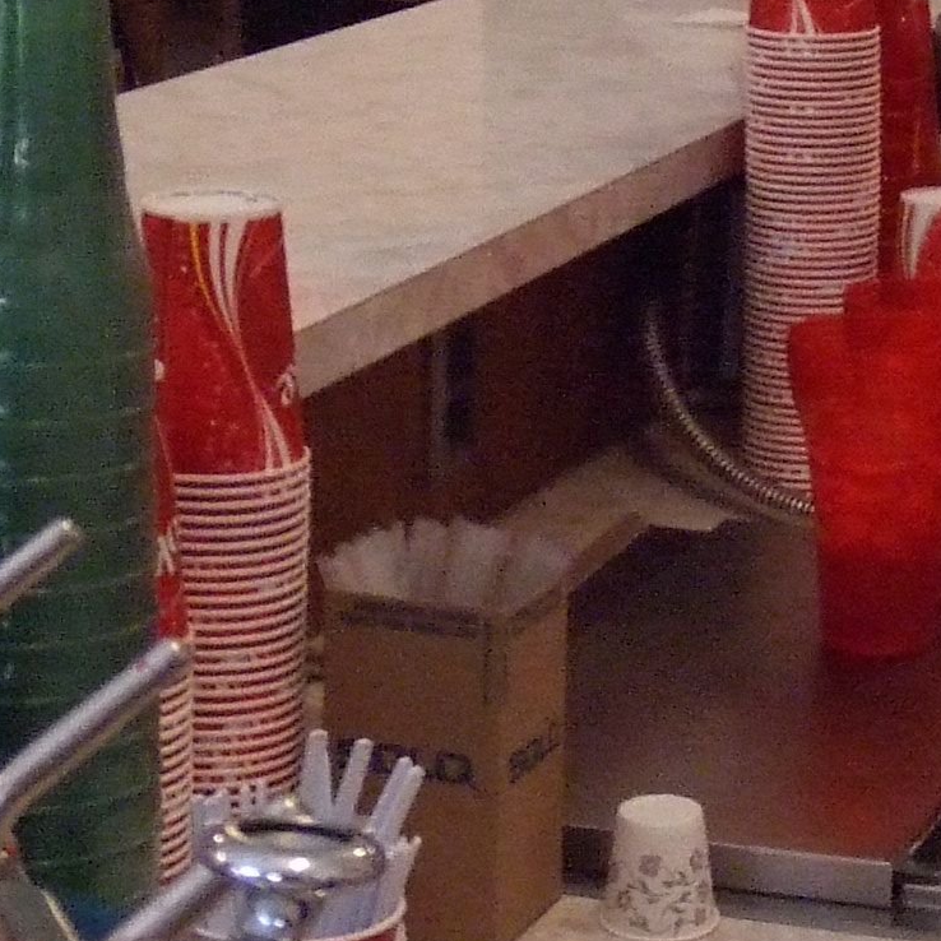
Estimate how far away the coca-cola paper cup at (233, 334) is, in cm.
159.0
